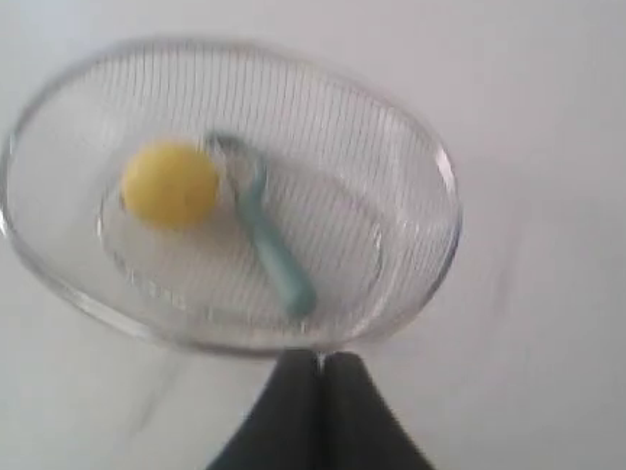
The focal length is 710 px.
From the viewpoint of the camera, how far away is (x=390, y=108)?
1.626 feet

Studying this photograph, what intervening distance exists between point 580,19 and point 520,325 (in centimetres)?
28.6

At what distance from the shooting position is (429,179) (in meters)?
0.476

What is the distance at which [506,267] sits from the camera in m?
0.501

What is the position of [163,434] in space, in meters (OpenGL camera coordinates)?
(-0.095, -0.126, -0.457)

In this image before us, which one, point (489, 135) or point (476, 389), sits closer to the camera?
point (476, 389)

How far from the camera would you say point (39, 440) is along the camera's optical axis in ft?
1.510

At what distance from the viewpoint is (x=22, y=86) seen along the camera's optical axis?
596 millimetres

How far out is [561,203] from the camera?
0.523 meters

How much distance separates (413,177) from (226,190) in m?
0.144

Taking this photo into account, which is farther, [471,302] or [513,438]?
[471,302]

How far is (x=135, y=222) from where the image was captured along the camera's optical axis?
0.531 meters

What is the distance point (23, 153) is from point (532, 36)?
412 millimetres

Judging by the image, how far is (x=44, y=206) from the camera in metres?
0.508

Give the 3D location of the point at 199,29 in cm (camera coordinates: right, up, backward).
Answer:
(-9.8, 17.7, -61.5)

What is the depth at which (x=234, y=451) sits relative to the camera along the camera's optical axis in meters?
0.087

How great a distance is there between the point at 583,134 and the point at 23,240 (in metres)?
0.412

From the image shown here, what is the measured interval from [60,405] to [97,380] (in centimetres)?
2.7

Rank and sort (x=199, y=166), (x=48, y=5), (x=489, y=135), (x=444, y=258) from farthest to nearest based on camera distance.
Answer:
(x=48, y=5) → (x=489, y=135) → (x=199, y=166) → (x=444, y=258)

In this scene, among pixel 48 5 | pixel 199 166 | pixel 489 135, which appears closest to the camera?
pixel 199 166

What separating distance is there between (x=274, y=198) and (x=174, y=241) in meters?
0.080

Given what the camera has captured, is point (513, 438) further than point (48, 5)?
No

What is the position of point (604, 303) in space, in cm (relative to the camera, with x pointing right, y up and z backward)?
(19.7, -4.6, -48.4)
